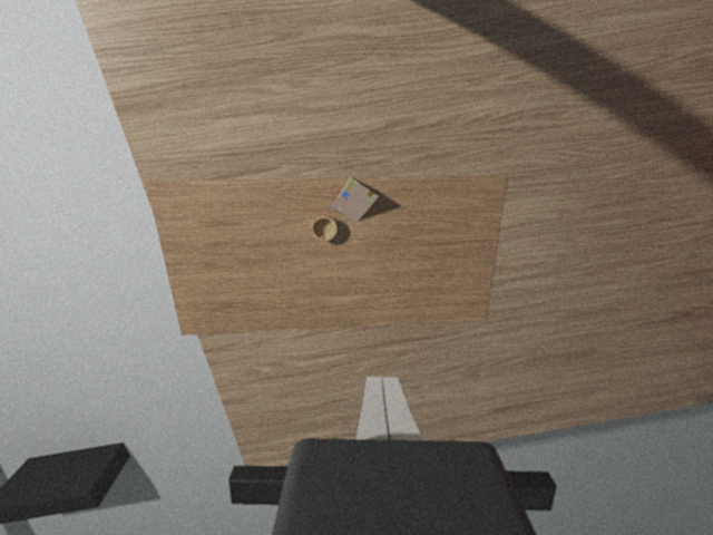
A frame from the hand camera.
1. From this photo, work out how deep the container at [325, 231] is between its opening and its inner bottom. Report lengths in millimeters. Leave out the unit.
12
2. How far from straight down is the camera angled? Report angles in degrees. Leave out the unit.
21
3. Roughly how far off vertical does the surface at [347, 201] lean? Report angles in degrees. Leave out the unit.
60
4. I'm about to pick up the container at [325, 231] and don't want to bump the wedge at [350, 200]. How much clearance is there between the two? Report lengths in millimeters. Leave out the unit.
15
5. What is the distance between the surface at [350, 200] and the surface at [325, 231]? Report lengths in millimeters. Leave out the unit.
60
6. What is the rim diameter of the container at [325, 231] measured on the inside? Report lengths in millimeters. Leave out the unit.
30
